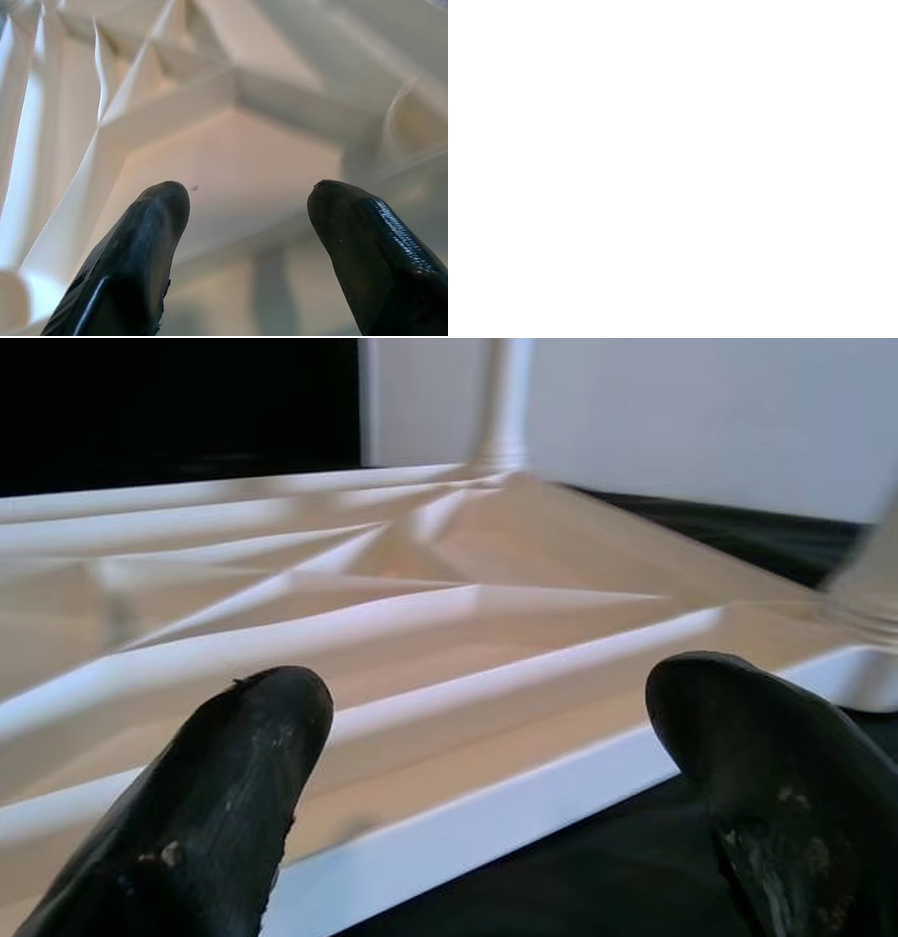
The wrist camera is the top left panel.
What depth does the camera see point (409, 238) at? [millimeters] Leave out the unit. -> 62
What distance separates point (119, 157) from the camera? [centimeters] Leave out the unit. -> 17.6
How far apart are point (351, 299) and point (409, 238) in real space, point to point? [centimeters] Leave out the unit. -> 2.3
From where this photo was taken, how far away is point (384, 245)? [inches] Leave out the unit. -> 2.5
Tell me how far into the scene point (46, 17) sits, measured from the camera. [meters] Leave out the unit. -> 0.265
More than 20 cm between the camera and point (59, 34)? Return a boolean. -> true
